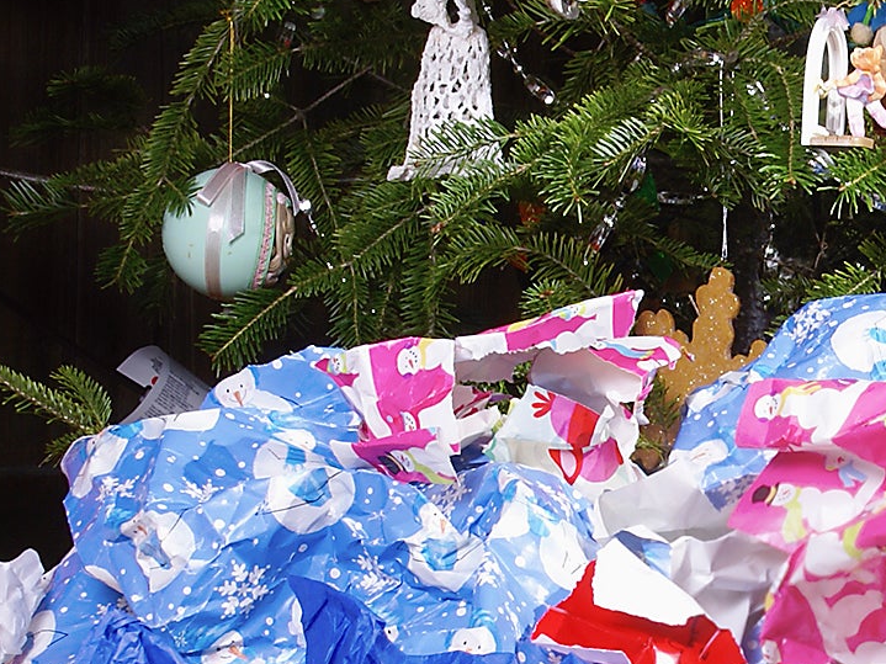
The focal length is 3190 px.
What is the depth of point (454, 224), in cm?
186.0
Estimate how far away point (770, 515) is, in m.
1.622
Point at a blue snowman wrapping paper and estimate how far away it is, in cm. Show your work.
Position in the image: (286, 526)
Endpoints: (59, 567), (589, 526)
Span in the image = √((589 − 59)² + (567 − 526)²) = 532 px
True span ≈ 27.2 cm
Distance = focal length × true span ÷ span in the image = 3190 × 27.2 ÷ 532 = 163.1 cm
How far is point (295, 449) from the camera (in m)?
1.649
